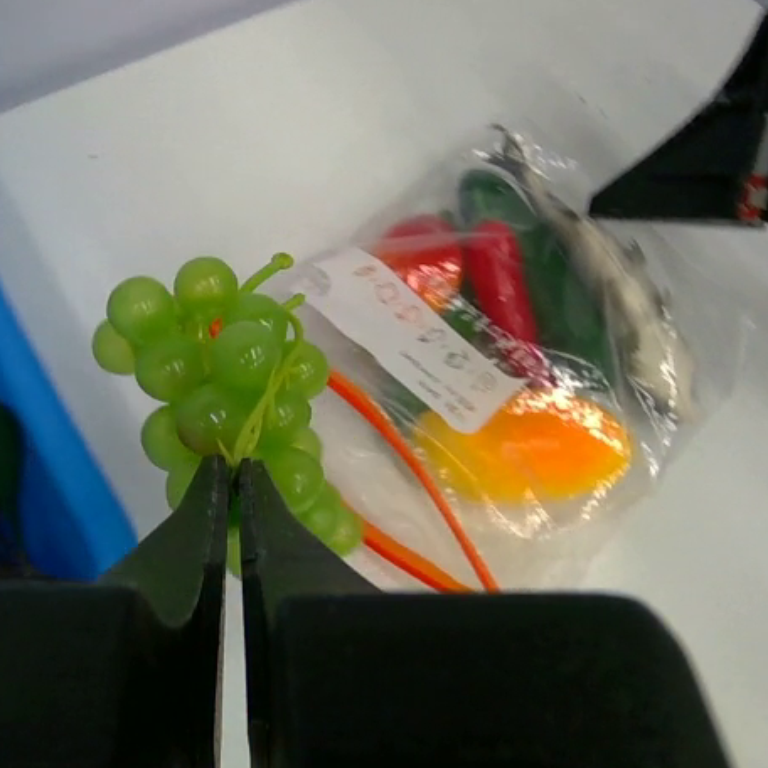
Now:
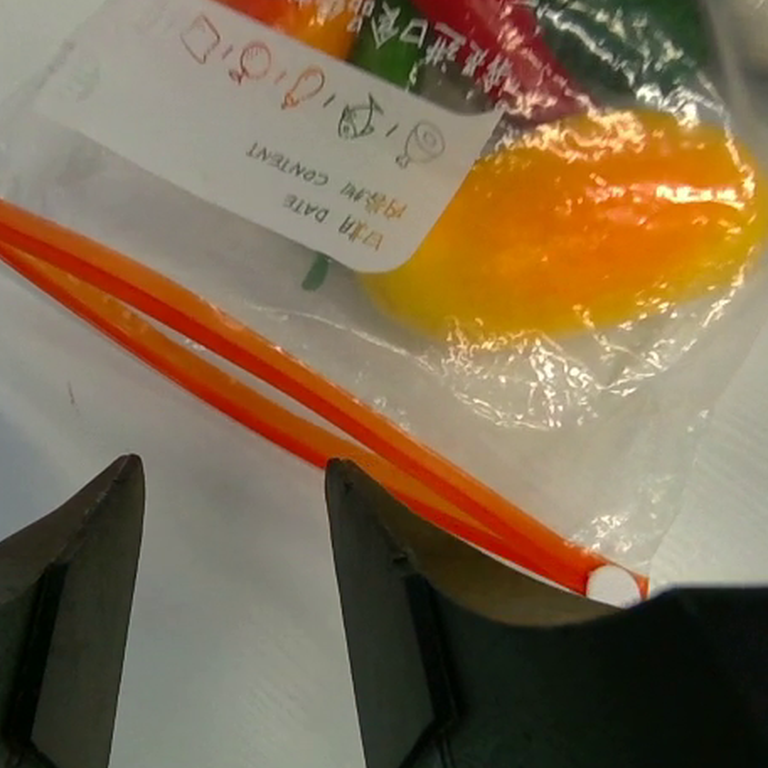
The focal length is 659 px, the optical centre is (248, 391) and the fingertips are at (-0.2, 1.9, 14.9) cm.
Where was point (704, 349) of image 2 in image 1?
[594, 524]
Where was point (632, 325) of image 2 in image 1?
[565, 501]
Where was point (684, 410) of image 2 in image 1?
[582, 554]
